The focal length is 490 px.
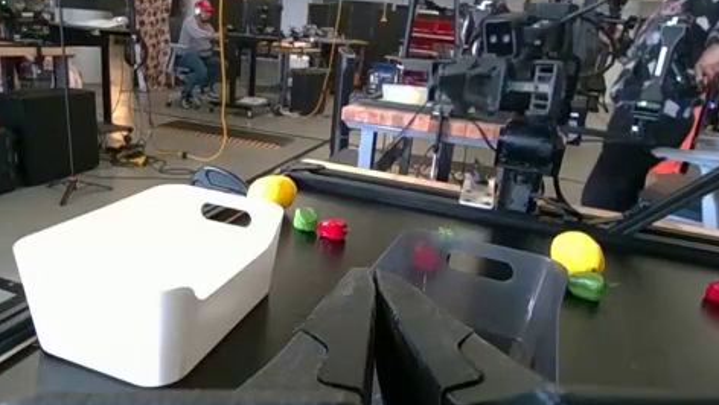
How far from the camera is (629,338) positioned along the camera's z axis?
0.47 meters

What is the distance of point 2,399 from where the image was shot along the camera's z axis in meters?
0.30

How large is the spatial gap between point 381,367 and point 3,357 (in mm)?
366

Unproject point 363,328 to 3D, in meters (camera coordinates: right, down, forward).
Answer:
(0.000, 0.019, 0.075)

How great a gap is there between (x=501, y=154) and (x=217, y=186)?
0.41 m

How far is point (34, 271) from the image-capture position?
0.32 meters

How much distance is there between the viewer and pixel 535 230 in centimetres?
71.7

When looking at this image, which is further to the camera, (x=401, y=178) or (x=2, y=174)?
(x=2, y=174)

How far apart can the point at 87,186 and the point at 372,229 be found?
3.06 meters

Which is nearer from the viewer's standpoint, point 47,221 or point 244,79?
point 47,221

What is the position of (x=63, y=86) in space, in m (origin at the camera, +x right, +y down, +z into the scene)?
(-2.101, -0.826, 3.375)

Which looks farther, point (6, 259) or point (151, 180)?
point (151, 180)

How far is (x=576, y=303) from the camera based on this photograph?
521 millimetres

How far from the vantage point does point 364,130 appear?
6.057 feet

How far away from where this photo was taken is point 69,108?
3149mm

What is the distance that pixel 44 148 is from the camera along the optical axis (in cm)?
304.2

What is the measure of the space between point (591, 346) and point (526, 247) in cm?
22.3

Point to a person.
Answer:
(687, 22)
